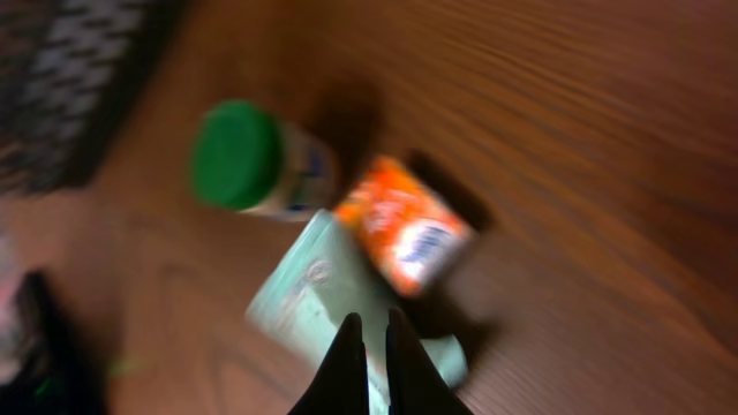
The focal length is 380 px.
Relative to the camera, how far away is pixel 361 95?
286mm

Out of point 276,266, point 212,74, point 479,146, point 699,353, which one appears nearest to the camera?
point 699,353

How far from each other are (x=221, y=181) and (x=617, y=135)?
0.22m

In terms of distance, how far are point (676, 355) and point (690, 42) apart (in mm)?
153

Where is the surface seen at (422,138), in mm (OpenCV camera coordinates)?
(38, -45, 253)

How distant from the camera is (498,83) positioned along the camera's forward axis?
233 mm

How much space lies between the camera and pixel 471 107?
239 millimetres

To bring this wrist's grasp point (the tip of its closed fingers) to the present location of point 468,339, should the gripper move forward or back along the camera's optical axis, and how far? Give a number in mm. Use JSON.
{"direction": "forward", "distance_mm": 119}

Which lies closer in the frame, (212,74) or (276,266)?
(276,266)

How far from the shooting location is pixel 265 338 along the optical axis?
0.955 ft

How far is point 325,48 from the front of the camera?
0.31m

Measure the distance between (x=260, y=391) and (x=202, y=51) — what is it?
35.0 centimetres

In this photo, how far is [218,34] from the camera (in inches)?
15.74

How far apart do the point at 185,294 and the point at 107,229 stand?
0.18 m

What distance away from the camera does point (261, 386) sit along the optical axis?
28.6 centimetres

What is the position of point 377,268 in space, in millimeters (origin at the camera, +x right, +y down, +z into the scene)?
(7, 38, 229)

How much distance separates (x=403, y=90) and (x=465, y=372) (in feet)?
0.62

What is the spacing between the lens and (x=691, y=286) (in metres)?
0.17

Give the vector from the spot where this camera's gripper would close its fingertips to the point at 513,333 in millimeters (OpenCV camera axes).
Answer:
(81, 35, 108)

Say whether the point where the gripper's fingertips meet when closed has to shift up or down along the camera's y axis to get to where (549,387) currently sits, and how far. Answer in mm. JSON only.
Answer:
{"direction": "down", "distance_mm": 58}

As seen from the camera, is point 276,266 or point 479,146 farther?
point 276,266

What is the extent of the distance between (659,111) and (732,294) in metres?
0.09

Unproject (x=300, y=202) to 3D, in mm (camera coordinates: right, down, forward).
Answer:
(-42, -2, 243)

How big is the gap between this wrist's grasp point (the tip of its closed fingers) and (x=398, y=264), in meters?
0.12

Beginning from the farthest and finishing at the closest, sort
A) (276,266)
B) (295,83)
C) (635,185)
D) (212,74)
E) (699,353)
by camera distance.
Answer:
(212,74)
(295,83)
(276,266)
(635,185)
(699,353)

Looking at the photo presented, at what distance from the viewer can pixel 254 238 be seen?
0.32 metres

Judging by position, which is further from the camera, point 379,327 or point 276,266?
point 276,266
